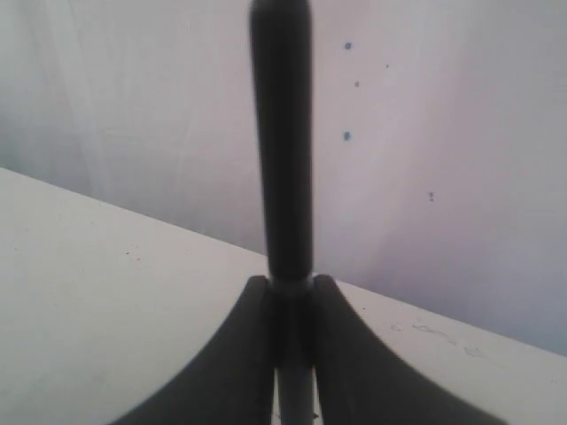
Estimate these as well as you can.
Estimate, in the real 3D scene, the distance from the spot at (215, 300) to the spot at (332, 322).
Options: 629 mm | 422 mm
422 mm

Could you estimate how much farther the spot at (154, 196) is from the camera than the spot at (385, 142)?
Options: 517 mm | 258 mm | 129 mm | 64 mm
258 mm

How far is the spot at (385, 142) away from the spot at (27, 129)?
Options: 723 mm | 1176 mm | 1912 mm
723 mm

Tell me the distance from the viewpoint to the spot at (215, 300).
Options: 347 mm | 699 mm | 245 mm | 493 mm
493 mm

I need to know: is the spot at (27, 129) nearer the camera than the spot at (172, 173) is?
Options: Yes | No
No

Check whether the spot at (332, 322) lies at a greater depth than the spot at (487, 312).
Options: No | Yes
No

